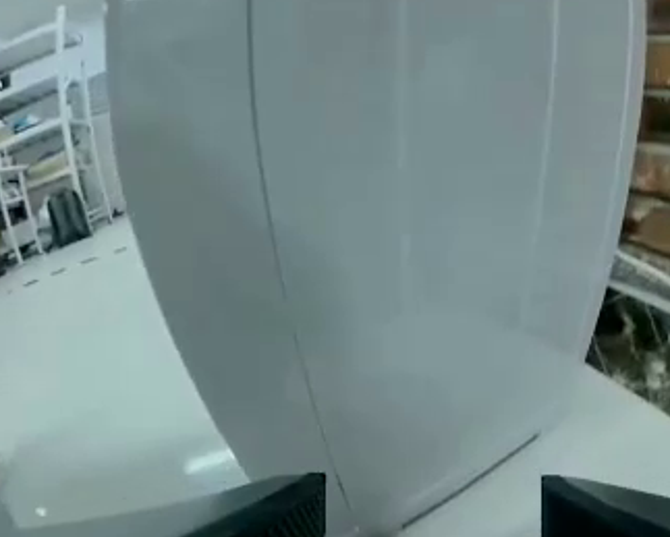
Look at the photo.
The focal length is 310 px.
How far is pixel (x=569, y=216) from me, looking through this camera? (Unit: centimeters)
14 centimeters
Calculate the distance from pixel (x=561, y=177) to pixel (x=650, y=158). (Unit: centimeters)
24 centimeters
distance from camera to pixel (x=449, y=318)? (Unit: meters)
0.14 meters
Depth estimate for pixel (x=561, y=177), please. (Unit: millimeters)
133 millimeters
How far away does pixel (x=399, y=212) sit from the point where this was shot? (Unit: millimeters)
112 millimeters
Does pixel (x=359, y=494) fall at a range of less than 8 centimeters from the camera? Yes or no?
No
